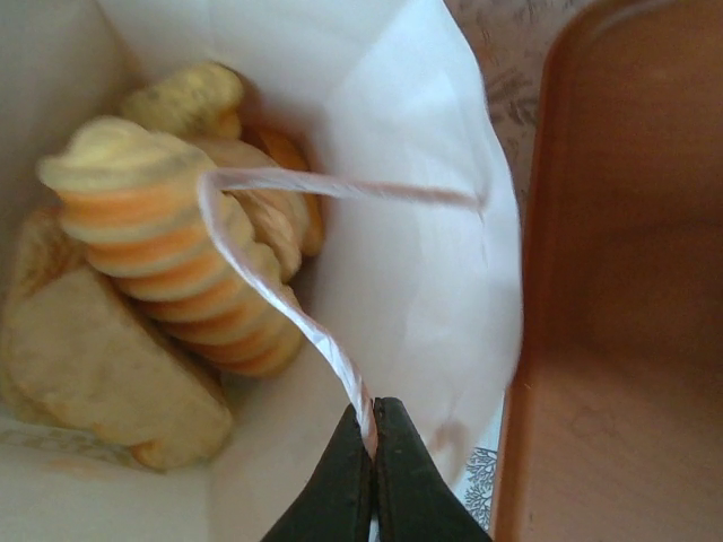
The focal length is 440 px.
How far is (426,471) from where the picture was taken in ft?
0.206

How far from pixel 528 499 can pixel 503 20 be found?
24.4 cm

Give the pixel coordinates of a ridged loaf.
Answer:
(170, 260)

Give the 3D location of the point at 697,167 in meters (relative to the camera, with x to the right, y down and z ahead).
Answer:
(0.124, -0.040, 0.162)

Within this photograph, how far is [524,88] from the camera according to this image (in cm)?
22.5

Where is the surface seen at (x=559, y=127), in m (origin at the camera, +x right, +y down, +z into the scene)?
(0.091, -0.069, 0.203)

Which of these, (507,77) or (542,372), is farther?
(507,77)

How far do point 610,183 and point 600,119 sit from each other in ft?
0.105

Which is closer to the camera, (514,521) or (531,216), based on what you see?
(514,521)

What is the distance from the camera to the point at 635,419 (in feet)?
0.505

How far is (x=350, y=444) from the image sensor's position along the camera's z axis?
7.1cm

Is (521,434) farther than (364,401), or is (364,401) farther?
(521,434)

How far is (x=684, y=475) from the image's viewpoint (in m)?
0.141

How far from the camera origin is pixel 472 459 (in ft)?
0.626

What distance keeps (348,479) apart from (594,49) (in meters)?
0.222

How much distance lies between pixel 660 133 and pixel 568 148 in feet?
0.115

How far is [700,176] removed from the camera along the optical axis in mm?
160

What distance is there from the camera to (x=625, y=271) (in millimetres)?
169
